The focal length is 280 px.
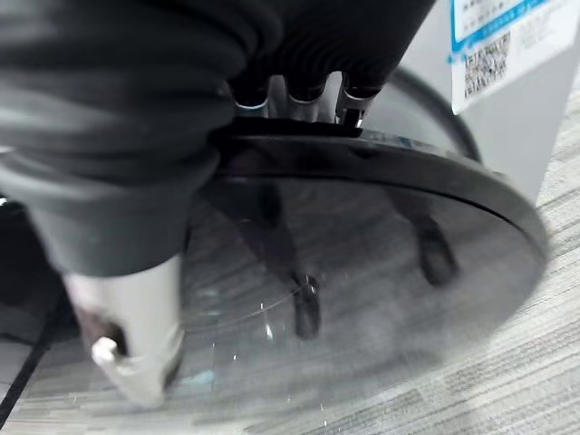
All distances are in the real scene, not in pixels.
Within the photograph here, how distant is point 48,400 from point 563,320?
2.410 feet

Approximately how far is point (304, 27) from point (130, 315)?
0.261 feet

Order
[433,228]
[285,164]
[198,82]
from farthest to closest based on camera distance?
[433,228]
[285,164]
[198,82]

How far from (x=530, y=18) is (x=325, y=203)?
174 mm

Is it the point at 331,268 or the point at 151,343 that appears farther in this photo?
the point at 331,268

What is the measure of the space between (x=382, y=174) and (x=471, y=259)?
0.086 m

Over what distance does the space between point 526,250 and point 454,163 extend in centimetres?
8.8

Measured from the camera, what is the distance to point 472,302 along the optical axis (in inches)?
7.50

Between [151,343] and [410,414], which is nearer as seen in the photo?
[151,343]

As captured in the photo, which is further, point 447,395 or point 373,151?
point 447,395

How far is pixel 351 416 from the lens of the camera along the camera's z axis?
588 millimetres

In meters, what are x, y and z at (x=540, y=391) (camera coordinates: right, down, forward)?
(0.445, 0.268, 0.471)

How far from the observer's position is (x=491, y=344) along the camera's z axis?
52.7cm

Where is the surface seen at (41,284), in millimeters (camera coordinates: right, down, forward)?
(-98, 22, 121)

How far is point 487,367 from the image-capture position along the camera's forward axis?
1.695 ft

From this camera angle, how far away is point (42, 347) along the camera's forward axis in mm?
162

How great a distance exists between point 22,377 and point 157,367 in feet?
0.577

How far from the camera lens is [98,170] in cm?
5.0

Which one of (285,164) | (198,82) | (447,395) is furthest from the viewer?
(447,395)

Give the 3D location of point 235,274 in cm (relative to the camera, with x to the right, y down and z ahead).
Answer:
(-2.0, 2.1, 14.2)

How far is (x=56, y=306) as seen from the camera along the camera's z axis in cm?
13.5

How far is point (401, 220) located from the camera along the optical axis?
0.119 m

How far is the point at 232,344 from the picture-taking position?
20.8cm
